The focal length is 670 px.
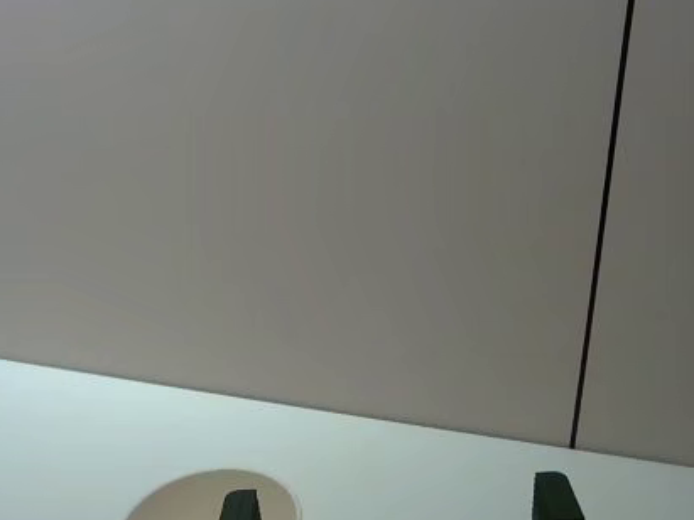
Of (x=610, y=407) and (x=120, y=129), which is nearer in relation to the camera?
(x=610, y=407)

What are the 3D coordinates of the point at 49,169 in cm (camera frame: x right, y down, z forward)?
(-27.2, -8.2, 63.0)

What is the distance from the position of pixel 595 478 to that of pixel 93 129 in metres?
0.518

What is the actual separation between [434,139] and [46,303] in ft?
1.446

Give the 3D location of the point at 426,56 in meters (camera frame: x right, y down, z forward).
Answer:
(0.058, -0.146, 0.487)

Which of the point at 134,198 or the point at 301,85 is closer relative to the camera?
the point at 301,85

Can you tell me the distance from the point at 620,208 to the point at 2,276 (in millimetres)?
599

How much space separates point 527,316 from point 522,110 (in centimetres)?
16.3

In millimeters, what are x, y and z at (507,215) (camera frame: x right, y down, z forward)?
(123, -34, 507)

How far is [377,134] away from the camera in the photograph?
1.704 ft

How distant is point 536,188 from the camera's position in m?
0.493

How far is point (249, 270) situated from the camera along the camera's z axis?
603 mm

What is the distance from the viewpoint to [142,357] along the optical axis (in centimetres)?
68.1

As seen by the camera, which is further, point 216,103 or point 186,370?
point 186,370

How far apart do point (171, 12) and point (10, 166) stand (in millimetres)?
230

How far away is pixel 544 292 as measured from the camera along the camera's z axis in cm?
51.9

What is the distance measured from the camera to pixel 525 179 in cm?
49.3

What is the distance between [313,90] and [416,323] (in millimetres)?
207

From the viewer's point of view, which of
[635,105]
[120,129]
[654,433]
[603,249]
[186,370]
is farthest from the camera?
[186,370]

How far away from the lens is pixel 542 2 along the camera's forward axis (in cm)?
44.9

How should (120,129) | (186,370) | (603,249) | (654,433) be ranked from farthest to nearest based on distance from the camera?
(186,370)
(120,129)
(654,433)
(603,249)

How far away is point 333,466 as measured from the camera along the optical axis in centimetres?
54.6

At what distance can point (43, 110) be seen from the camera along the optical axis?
0.609m
